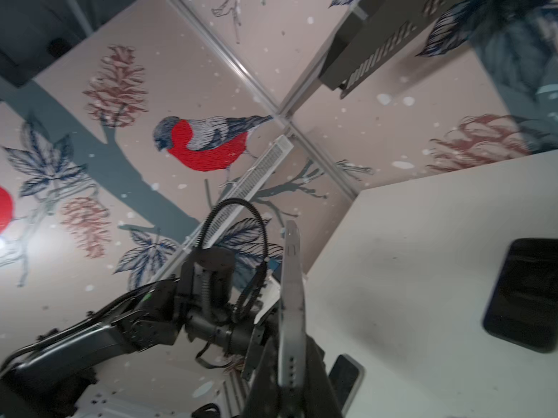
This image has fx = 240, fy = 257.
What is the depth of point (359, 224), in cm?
75.5
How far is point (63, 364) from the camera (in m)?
0.343
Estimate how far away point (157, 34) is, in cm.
74.0
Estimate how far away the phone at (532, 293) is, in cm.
30.8
